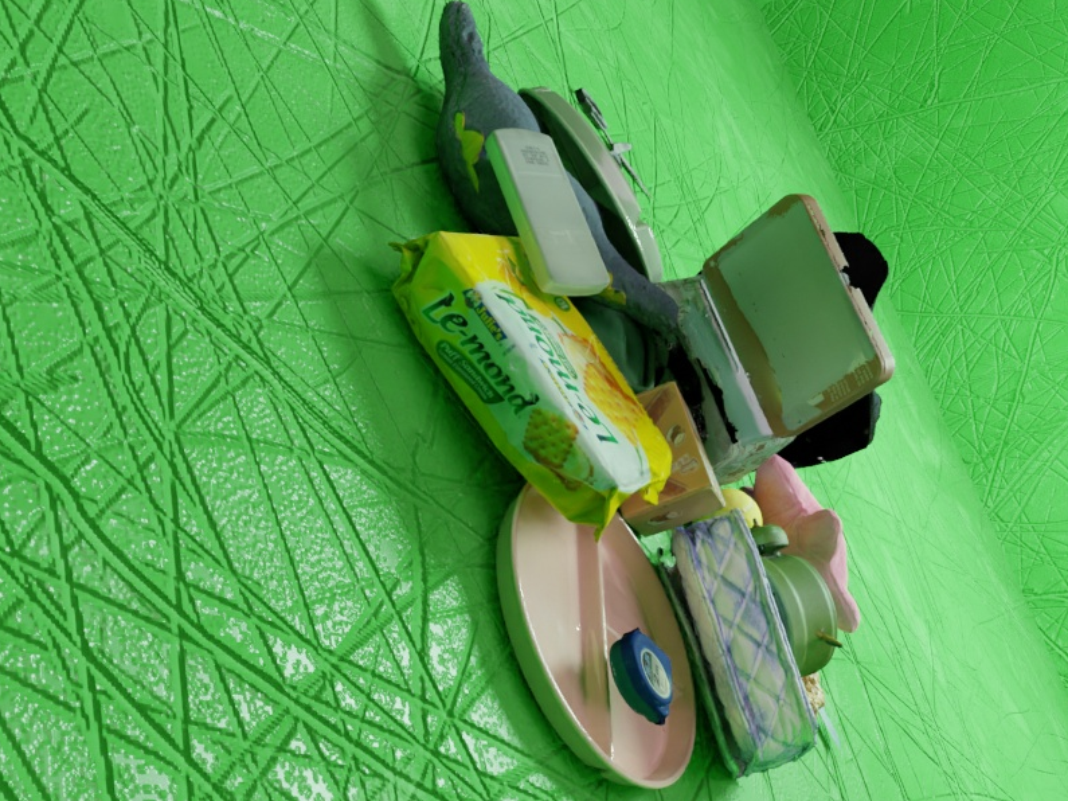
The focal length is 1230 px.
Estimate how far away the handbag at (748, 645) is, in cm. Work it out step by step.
Edge pixels: (696, 522), (777, 767)
Real size across the view ≈ 20.3 cm
Size in the image = √((777 − 696)² + (767 − 522)²) = 258 px
Depth = focal length × real size ÷ size in the image = 1230 × 20.3 ÷ 258 = 96.8 cm
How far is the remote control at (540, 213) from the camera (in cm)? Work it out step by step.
Edge pixels: (512, 129), (579, 296)
Real size across the view ≈ 13.8 cm
Size in the image = √((579 − 512)² + (296 − 129)²) = 180 px
Depth = focal length × real size ÷ size in the image = 1230 × 13.8 ÷ 180 = 94.3 cm
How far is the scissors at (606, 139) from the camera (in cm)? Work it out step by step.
Edge pixels: (574, 89), (647, 191)
Real size across the view ≈ 15.6 cm
Size in the image = √((647 − 574)² + (191 − 89)²) = 125 px
Depth = focal length × real size ÷ size in the image = 1230 × 15.6 ÷ 125 = 153.5 cm
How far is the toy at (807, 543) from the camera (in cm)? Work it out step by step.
Edge pixels: (756, 471), (860, 615)
Real size across the view ≈ 17.4 cm
Size in the image = √((860 − 756)² + (615 − 471)²) = 178 px
Depth = focal length × real size ÷ size in the image = 1230 × 17.4 ÷ 178 = 120.2 cm
